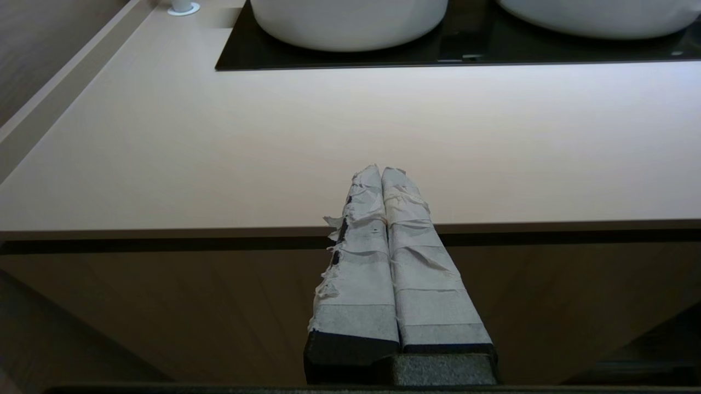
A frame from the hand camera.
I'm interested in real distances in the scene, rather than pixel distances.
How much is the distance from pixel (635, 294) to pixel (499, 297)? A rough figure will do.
Around 17 centimetres.

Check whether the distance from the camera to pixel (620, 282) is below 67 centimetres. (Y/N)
Y.

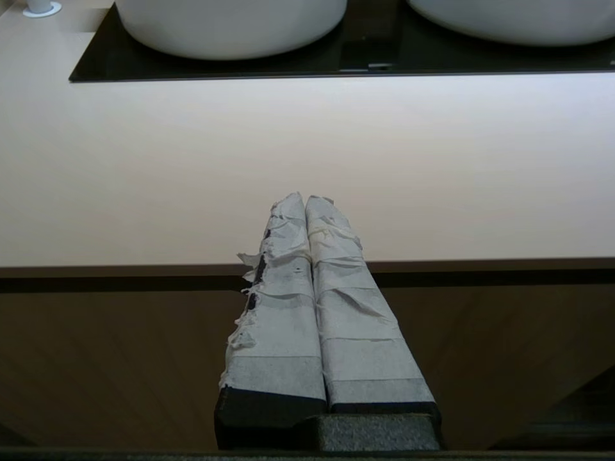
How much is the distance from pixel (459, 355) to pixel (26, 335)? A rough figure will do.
Around 43 centimetres.

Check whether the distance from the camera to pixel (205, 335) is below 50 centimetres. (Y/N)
Y.

